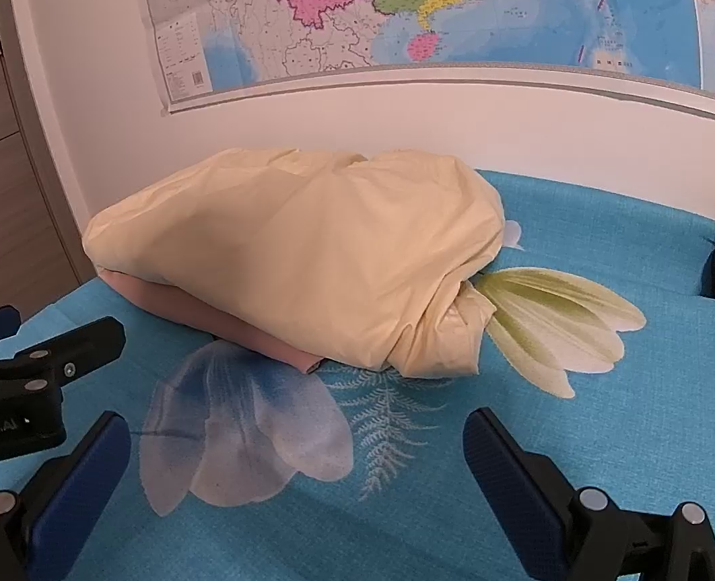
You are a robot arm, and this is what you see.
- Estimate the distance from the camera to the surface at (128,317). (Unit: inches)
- 12.6 in
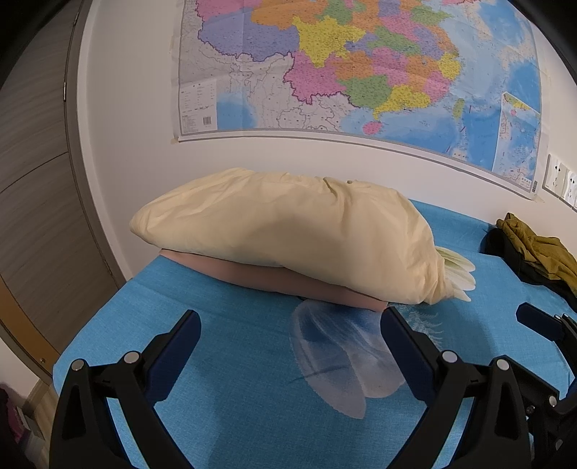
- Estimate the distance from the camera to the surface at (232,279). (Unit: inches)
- 10.1 in
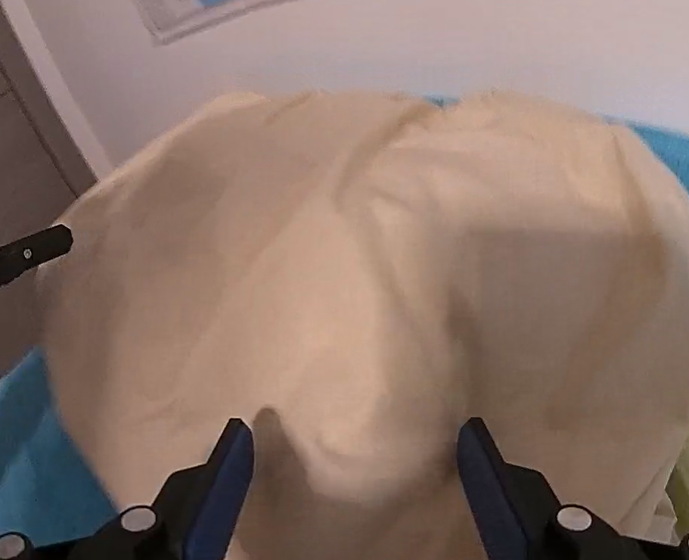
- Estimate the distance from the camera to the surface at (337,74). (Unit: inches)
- 12.4 in
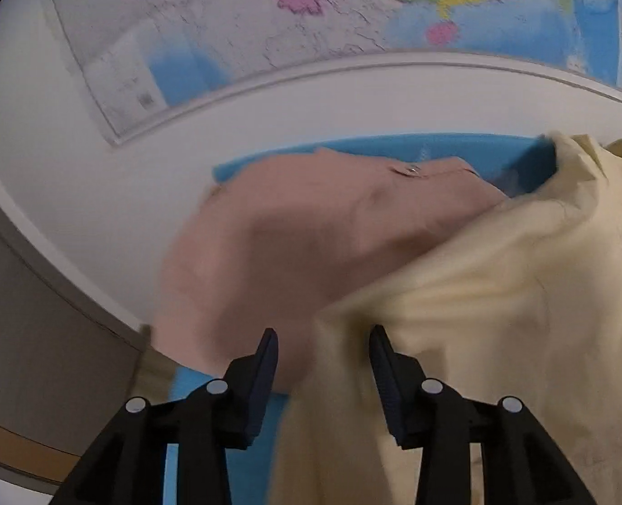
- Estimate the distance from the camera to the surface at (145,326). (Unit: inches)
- 45.1 in
